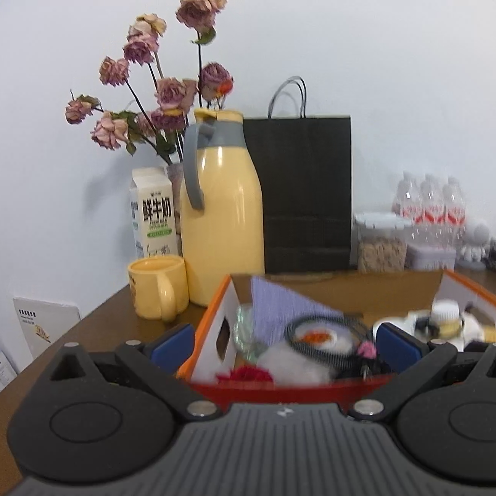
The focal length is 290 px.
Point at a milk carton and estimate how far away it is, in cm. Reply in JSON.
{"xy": [153, 214], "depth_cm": 49.3}
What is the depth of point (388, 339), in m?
0.123
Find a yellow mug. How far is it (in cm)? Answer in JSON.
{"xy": [158, 286], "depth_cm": 36.2}
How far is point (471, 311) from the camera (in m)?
0.315
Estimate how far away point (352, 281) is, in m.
0.394
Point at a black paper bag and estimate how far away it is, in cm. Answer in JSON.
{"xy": [303, 191], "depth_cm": 54.8}
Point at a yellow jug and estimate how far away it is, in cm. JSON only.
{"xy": [223, 206], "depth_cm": 41.2}
